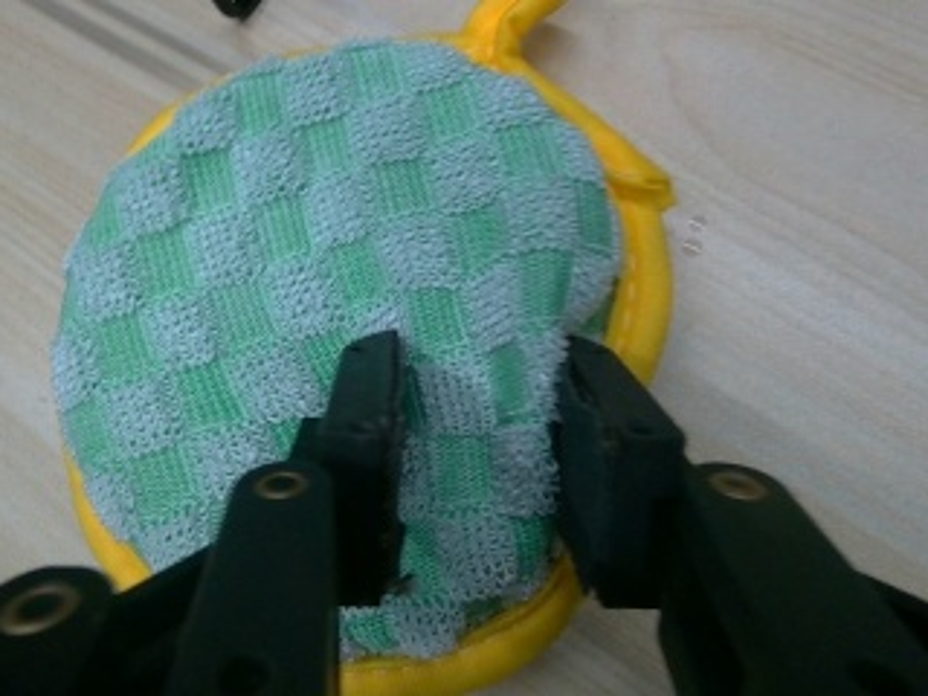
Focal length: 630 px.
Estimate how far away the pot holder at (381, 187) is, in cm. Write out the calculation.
Real size ~ 9.6 cm
Edges: (53, 348), (659, 348)
Size in the image = 659 - 53 = 606 px
Depth = focal length * real size / size in the image = 630 * 9.6 / 606 = 10.0 cm
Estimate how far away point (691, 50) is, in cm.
13.4
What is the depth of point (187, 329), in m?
0.094
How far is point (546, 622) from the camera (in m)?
0.091
